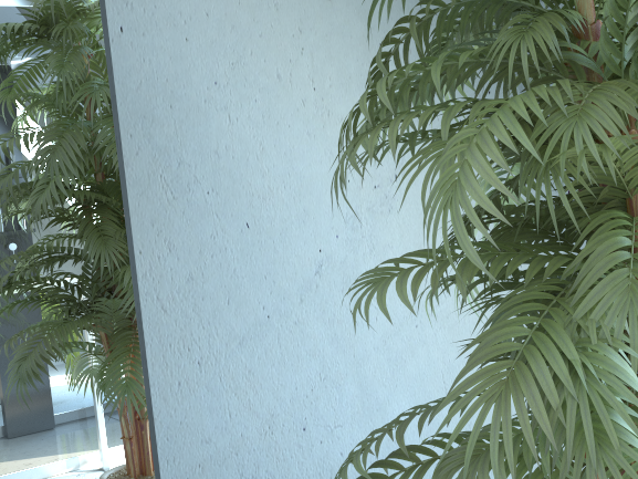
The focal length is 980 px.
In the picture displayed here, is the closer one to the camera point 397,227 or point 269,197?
point 269,197

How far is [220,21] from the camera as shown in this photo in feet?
7.51

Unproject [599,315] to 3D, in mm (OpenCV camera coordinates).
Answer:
(344, 93, 1192)

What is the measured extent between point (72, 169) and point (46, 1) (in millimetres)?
358

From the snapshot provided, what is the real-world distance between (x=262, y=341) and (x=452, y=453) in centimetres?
106

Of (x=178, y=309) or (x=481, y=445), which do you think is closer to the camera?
(x=481, y=445)

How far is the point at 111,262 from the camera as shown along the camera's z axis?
2159 millimetres

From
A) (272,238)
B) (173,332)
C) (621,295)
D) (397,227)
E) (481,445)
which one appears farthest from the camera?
(397,227)

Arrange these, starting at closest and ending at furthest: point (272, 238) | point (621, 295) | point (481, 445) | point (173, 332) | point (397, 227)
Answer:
point (621, 295), point (481, 445), point (173, 332), point (272, 238), point (397, 227)

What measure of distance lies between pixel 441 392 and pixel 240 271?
0.70 meters

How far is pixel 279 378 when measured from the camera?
237 centimetres

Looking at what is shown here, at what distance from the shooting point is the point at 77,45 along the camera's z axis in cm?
212

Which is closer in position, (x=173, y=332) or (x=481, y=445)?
(x=481, y=445)

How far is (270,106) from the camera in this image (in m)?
2.36

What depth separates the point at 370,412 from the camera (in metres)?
2.52

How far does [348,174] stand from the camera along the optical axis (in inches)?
97.8

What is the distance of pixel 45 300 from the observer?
6.83 feet

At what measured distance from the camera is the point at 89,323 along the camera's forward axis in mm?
2131

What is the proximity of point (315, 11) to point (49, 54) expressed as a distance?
684mm

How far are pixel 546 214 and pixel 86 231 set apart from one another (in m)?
1.02

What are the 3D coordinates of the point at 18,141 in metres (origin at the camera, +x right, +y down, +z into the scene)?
(-0.62, -0.20, 2.05)

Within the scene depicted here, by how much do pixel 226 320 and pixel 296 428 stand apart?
0.33 meters

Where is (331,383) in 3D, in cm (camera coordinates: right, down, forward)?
(3, 36, 245)
